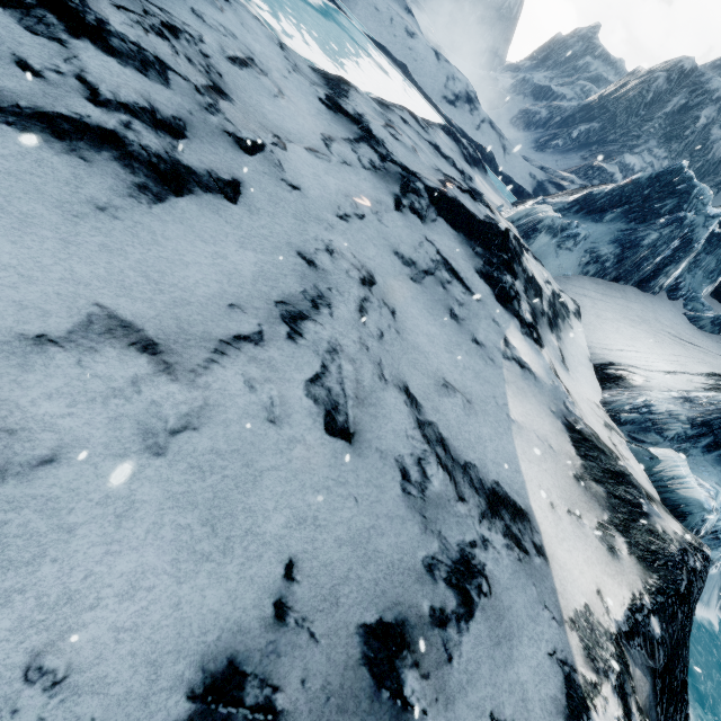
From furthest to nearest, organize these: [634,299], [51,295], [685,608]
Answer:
[634,299] → [685,608] → [51,295]

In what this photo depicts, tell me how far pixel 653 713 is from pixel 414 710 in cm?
478

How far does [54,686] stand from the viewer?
204cm

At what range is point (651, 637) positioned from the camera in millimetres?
5340

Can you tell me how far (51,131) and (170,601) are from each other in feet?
16.0

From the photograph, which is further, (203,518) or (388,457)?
(388,457)

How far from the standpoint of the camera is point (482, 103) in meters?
57.5

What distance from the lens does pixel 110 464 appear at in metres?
2.70

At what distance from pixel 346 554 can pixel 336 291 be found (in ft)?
12.4

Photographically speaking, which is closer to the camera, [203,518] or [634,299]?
[203,518]

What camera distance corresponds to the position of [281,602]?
112 inches

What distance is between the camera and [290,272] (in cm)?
541

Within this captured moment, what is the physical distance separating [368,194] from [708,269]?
23.0 meters

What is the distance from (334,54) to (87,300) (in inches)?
851

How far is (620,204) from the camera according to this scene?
65.7 ft

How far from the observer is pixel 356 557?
3393 millimetres

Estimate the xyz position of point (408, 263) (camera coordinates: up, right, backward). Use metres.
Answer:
(2.22, 1.09, -8.20)

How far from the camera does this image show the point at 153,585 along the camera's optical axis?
8.21ft

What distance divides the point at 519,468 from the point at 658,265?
1947 centimetres

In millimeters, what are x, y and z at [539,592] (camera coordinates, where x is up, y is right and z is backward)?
(-2800, 2159, -4359)

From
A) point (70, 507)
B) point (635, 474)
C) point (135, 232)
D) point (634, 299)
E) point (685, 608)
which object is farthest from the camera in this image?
point (634, 299)

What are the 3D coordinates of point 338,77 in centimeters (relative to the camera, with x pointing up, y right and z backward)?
(997, -77, -1269)

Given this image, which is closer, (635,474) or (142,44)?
(142,44)
